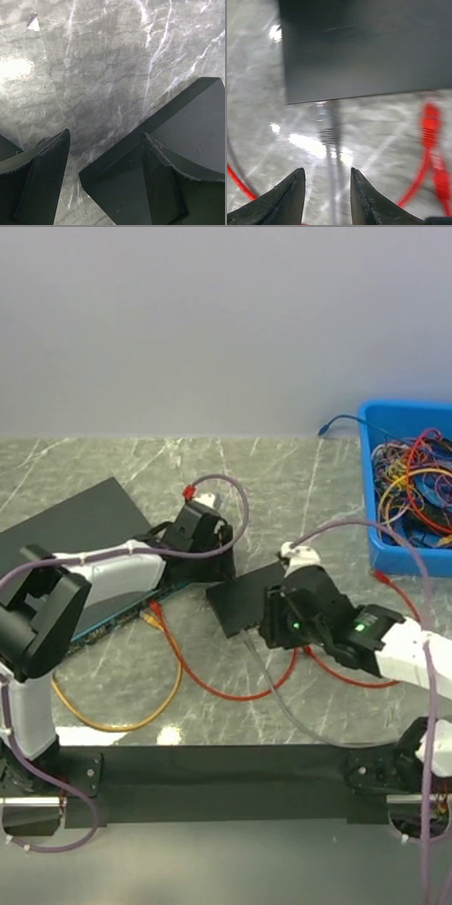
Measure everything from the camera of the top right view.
<question>How far is the switch seen at <383, 42> in front of your fingers, counting only the direction they point?</question>
<answer>115 millimetres</answer>
<question>Does reaching the switch seen at <383, 42> mean moving the hand left or right?</question>
<answer>right</answer>
